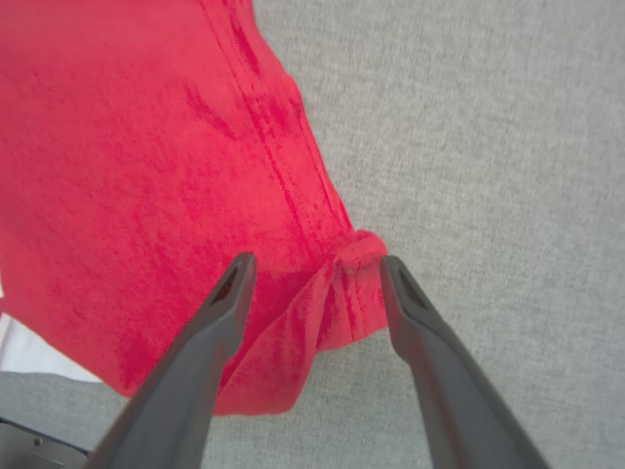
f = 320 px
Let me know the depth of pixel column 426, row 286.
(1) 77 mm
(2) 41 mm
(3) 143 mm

(3) 143 mm

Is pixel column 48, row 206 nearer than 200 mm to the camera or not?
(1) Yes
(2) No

(1) Yes

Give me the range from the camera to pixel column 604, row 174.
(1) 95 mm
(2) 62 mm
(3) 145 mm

(3) 145 mm

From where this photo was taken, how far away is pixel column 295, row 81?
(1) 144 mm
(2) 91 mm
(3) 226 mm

(1) 144 mm

